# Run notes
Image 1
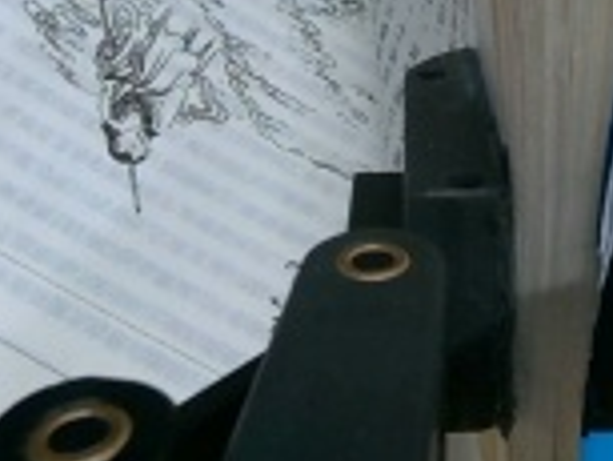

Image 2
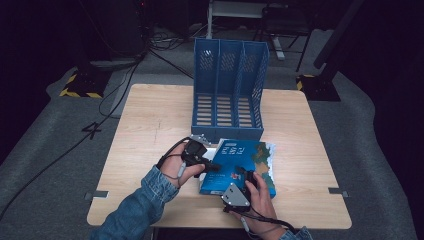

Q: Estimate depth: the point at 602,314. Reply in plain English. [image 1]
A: It's 8.5 cm away.
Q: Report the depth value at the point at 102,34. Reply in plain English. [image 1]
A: Approximately 21.1 cm.
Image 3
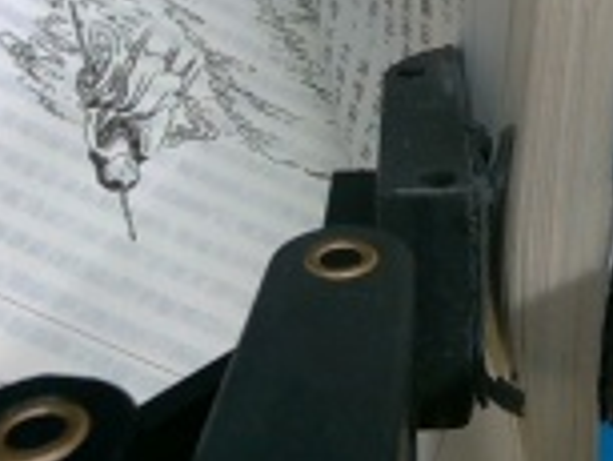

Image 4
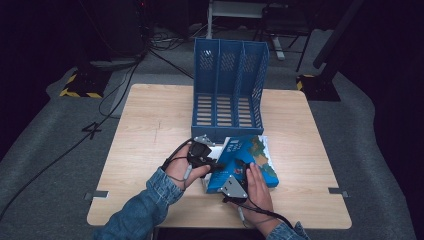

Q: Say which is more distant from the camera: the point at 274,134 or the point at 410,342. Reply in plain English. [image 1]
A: The point at 274,134 is more distant.
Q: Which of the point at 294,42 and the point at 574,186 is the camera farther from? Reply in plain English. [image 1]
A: The point at 294,42, I'd say.
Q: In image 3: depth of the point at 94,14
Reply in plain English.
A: It's about 21.2 cm away.
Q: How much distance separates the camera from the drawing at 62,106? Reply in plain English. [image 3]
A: Its depth is about 20.2 cm.
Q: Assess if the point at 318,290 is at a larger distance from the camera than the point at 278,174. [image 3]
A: Nope
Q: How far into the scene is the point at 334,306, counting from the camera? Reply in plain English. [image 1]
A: That's 7.3 cm.
